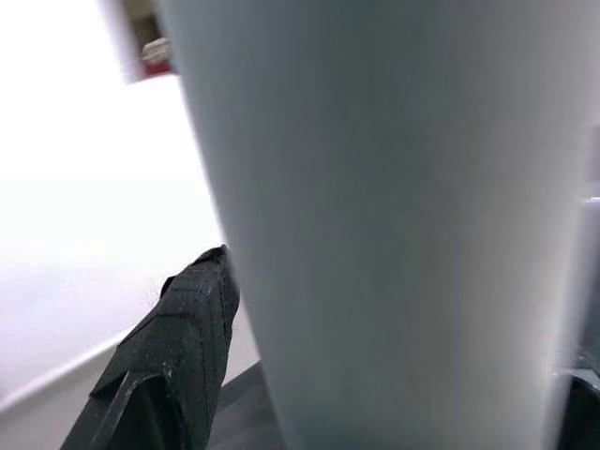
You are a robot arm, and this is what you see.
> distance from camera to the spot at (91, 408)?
Approximately 5.8 centimeters
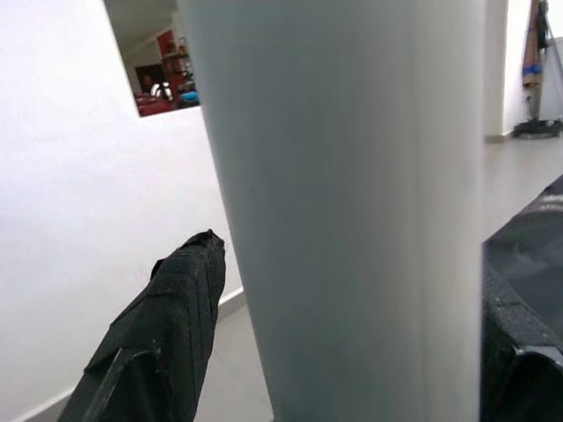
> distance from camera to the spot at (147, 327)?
Approximately 6.6 centimeters
